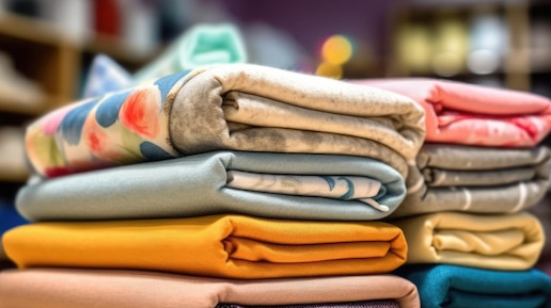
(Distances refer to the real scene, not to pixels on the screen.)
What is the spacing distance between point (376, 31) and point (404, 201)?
3.53 m

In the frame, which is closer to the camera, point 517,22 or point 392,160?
point 392,160

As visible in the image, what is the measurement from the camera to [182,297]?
631 mm

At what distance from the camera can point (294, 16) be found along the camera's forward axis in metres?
4.48

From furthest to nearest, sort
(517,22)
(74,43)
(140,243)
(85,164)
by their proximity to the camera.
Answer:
(517,22)
(74,43)
(85,164)
(140,243)

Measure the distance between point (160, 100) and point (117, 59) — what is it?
2.63 m

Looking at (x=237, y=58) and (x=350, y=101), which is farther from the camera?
(x=237, y=58)

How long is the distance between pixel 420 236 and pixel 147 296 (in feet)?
1.06

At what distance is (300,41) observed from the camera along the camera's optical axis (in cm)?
441

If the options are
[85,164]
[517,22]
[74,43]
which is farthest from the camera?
[517,22]

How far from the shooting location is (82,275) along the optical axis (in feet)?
2.61

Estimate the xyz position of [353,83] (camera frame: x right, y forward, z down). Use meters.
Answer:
(0.09, 0.81, -0.08)

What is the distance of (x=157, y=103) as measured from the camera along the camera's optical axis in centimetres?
69

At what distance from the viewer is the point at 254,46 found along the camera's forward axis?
3827 mm

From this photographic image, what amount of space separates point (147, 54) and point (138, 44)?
0.06m

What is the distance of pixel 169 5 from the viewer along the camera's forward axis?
346 cm

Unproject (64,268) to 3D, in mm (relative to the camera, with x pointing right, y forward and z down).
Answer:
(-244, 857, 132)

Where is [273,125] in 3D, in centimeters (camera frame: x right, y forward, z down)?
(0, 70, -3)

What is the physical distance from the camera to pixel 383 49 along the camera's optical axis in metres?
4.22

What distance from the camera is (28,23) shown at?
9.18 feet

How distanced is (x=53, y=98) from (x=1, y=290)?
2083 millimetres

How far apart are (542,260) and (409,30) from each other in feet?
4.51

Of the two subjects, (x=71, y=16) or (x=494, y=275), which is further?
(x=71, y=16)
